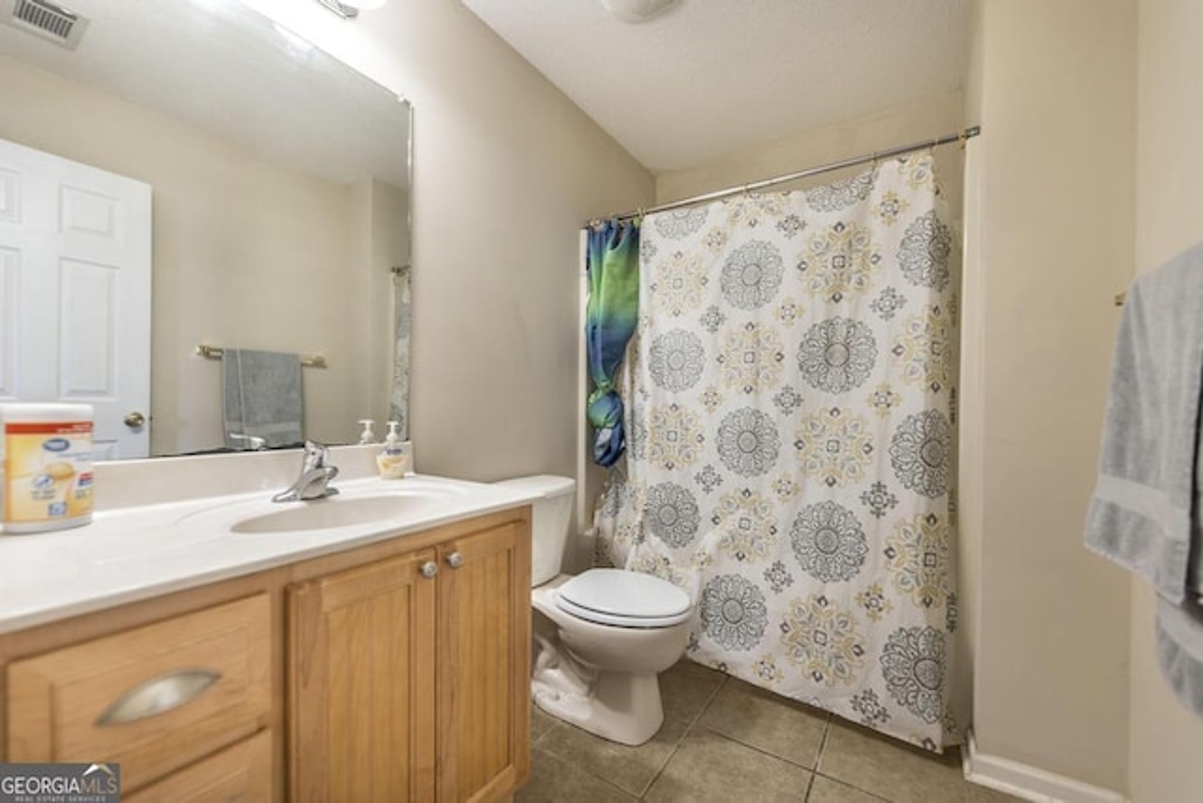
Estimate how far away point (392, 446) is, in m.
1.32
